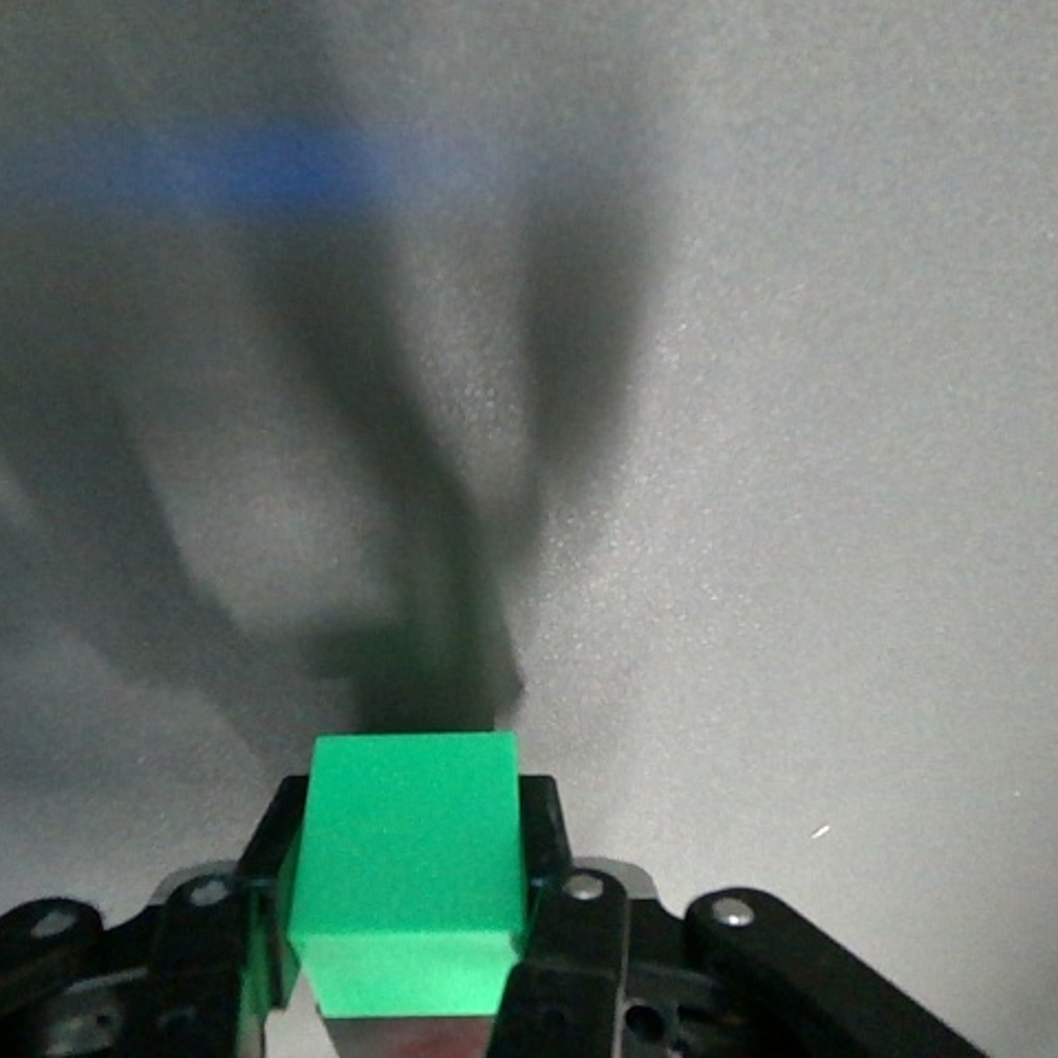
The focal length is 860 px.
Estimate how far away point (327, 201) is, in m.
0.100
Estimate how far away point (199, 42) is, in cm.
8.8
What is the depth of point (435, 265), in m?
0.106
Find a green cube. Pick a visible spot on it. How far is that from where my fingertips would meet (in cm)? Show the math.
Where the fingertips would meet: pixel (420, 861), depth ≈ 16.4 cm
Green cube: pixel (411, 871), depth ≈ 12.7 cm
Ahead = object depth − fingertip depth = 12.7 − 16.4 = -3.7 cm
Right of the fingertips ≈ 0.1 cm
Down from the fingertips ≈ -1.3 cm
Distance = √(ahead² + right² + down²) = √((-3.7)² + 0.1² + (-1.3)²) = 3.9 cm
